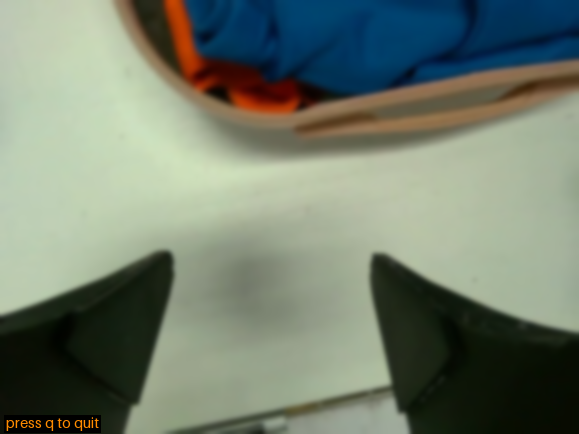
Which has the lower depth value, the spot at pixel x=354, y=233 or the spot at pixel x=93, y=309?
the spot at pixel x=93, y=309
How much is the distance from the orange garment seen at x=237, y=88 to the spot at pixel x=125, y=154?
5.4 inches
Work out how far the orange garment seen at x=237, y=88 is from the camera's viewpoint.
8.6 inches
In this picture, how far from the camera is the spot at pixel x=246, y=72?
8.3 inches
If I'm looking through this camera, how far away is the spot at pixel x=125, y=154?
11.8 inches
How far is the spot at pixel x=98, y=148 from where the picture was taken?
11.7 inches
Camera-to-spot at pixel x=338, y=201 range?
12.8 inches
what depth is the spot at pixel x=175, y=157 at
12.0 inches
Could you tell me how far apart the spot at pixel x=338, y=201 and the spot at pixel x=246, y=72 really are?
6.0 inches
